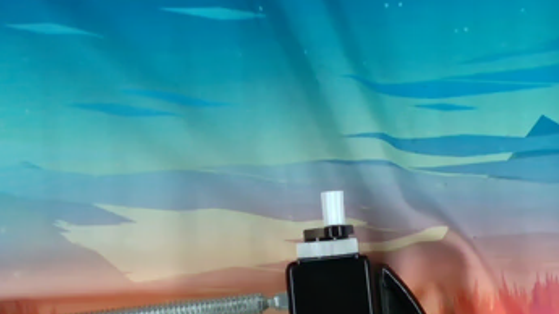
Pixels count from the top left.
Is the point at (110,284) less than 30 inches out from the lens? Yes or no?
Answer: yes
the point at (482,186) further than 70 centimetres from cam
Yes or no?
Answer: no
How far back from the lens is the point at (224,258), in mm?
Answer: 446
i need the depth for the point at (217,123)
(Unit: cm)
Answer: 45.0
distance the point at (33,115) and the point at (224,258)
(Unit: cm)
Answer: 14.3
